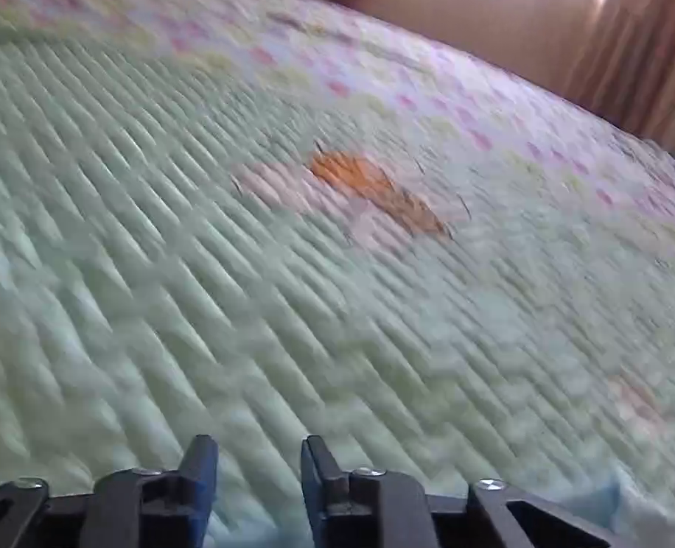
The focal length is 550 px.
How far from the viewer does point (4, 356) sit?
17.8 centimetres

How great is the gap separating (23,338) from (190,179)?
16.9 centimetres

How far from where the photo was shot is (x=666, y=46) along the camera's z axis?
1.789m

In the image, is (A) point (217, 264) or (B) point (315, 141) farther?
(B) point (315, 141)

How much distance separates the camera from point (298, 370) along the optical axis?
0.234m

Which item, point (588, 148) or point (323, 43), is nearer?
point (323, 43)

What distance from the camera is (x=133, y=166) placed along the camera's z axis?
32.2cm

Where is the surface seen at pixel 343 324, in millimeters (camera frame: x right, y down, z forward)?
(3, 25, 269)

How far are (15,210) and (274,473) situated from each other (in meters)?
0.185

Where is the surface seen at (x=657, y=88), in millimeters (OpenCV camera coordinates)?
(1306, -761, 1864)

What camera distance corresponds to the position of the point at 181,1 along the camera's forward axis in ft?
2.546

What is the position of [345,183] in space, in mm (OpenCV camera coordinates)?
(7, -67, 407)

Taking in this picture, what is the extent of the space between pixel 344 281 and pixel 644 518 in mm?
208

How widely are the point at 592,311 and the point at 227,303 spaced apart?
0.295 m

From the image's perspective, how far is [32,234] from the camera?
0.236 m

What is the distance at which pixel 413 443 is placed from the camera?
8.79 inches

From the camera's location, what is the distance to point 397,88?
735 mm

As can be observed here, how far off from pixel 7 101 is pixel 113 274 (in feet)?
0.706

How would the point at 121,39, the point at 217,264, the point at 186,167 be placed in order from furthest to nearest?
the point at 121,39, the point at 186,167, the point at 217,264

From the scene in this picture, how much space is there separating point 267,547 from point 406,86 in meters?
0.725

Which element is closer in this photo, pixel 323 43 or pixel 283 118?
pixel 283 118

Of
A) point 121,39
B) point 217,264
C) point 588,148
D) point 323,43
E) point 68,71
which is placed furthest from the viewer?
point 588,148

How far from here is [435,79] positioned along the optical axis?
2.928ft
